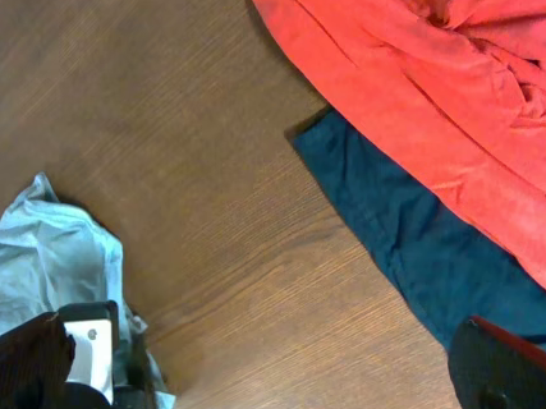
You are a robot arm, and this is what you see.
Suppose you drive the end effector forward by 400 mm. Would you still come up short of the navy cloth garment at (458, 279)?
no
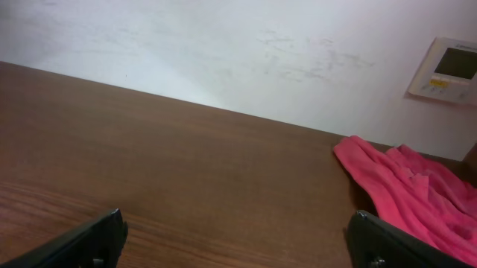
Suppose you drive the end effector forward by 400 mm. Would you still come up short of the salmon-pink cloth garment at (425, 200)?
no
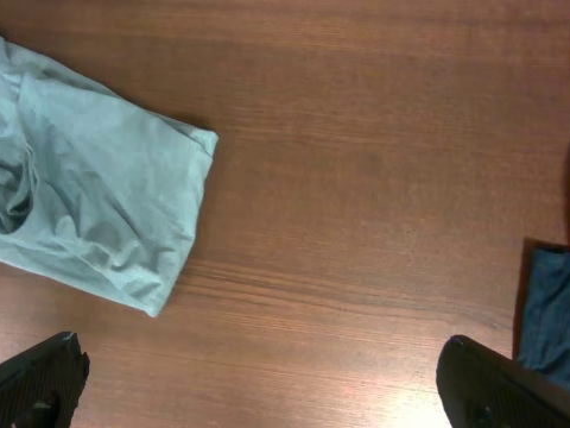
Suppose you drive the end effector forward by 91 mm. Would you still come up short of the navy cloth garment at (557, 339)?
yes
